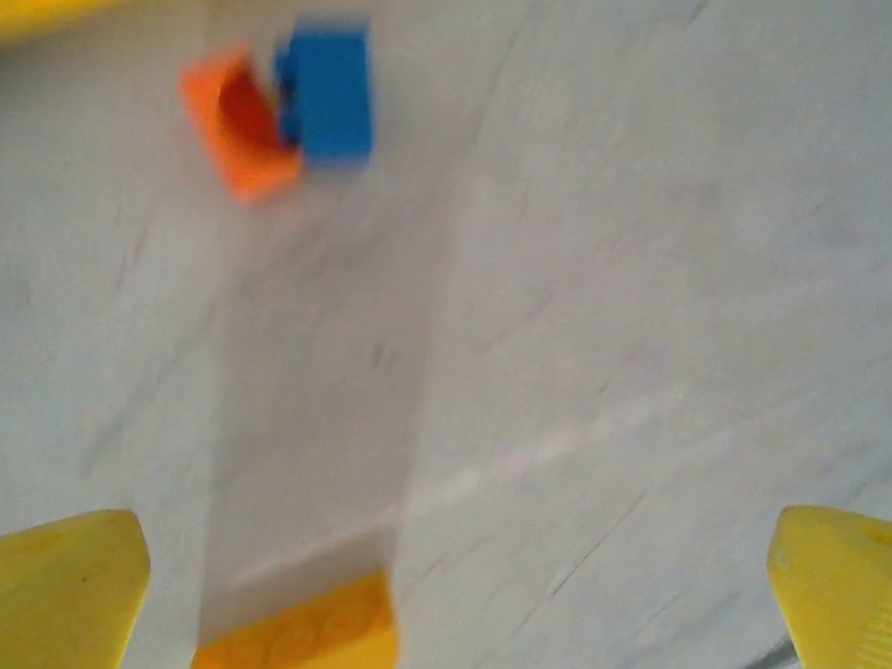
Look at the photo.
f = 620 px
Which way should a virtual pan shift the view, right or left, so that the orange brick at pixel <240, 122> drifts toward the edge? right
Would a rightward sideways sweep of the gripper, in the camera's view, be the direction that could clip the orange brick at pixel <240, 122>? no
